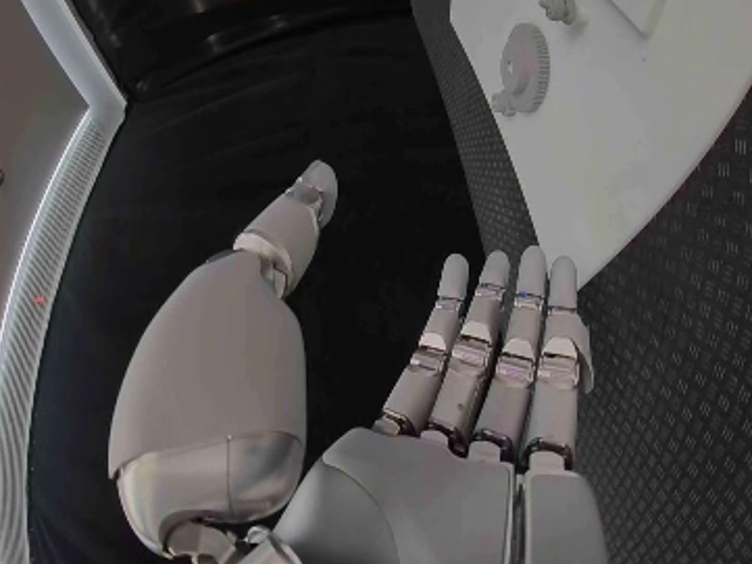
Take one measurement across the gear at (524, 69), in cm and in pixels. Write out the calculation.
Physical size ~ 6.7 cm
Endpoints: (515, 115), (534, 25)
Apparent size = sqrt((534 - 515)**2 + (115 - 25)**2) = 92 px
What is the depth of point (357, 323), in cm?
75.4
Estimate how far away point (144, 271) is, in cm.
88.4
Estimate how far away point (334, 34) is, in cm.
113.5
